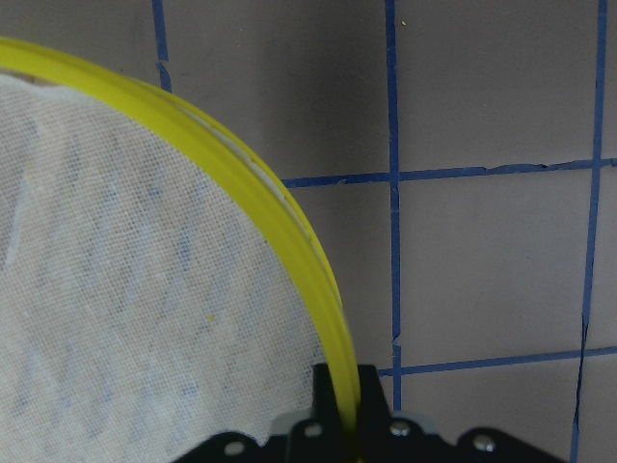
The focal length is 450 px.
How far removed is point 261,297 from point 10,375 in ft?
0.311

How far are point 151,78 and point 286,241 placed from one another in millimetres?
414

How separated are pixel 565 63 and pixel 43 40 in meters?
0.541

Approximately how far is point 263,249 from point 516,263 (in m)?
0.465

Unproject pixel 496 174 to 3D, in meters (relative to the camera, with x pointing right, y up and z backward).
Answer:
(0.209, 0.064, -0.502)

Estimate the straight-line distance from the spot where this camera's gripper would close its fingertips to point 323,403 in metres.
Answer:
0.032

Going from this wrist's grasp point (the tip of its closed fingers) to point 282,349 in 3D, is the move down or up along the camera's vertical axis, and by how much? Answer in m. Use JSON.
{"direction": "up", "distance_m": 0.020}

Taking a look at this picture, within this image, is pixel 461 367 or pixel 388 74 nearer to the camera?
pixel 388 74

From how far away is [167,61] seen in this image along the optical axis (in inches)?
17.83

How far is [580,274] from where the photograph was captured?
1.752 feet

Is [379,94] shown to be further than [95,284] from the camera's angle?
Yes

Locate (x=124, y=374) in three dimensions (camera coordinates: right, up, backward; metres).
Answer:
(-0.064, -0.050, -0.155)

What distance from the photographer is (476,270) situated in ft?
1.716

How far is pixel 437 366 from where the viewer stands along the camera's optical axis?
1.781ft

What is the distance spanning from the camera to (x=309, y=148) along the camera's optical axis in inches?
18.91

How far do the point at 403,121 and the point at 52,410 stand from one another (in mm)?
418

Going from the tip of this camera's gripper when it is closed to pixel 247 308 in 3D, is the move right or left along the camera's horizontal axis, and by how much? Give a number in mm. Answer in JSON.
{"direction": "left", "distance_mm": 32}

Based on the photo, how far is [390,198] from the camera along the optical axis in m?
0.498

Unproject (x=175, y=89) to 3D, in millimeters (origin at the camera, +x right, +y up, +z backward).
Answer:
(-138, 146, -459)

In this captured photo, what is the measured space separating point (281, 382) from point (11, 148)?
0.110 meters

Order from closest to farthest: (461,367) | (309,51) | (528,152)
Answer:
(309,51), (528,152), (461,367)

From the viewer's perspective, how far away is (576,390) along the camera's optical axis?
22.32 inches

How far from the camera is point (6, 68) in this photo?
10.1 cm

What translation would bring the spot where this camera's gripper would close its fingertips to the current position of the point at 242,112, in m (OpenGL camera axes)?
(-0.083, 0.182, -0.308)

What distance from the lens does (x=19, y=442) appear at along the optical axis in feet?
0.516

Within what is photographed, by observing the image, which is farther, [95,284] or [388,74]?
[388,74]

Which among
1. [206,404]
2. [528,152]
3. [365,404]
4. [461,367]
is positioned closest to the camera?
[365,404]
